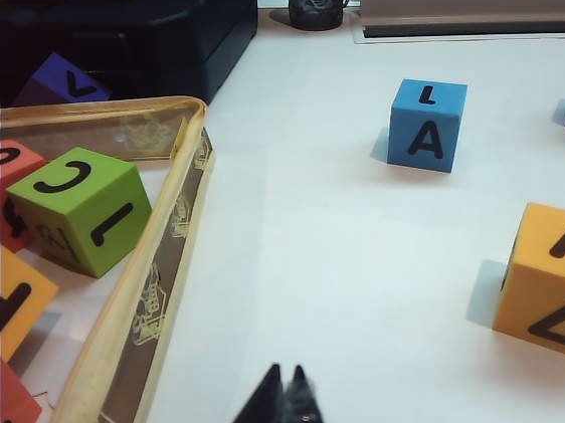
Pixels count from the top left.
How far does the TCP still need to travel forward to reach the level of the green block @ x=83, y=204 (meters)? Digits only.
0.149
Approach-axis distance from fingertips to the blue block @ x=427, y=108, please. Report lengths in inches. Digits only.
10.1
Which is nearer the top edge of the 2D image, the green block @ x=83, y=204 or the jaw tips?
the green block @ x=83, y=204
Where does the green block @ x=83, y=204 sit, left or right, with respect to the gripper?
left
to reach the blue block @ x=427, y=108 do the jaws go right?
yes
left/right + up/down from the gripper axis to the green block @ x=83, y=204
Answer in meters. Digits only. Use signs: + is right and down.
-0.125, 0.043
